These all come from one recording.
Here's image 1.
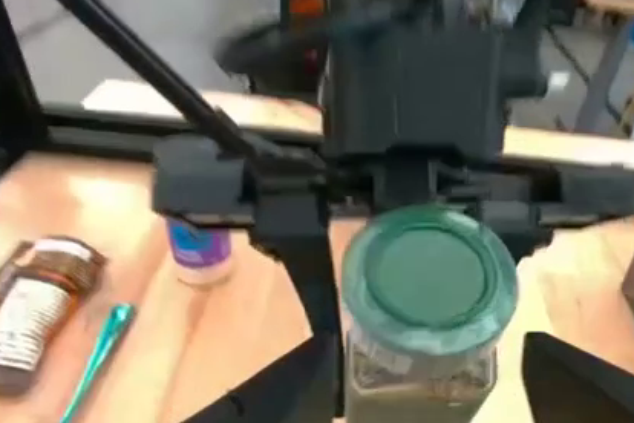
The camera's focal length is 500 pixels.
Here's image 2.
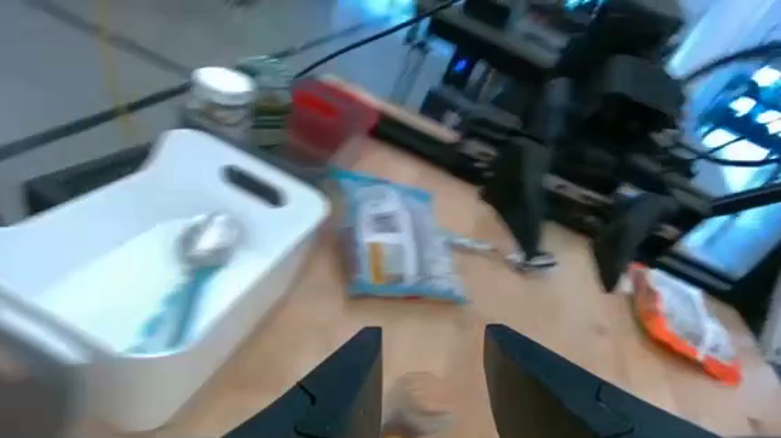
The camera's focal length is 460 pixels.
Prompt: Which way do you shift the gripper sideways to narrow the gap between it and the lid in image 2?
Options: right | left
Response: left

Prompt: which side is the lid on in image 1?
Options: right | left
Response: right

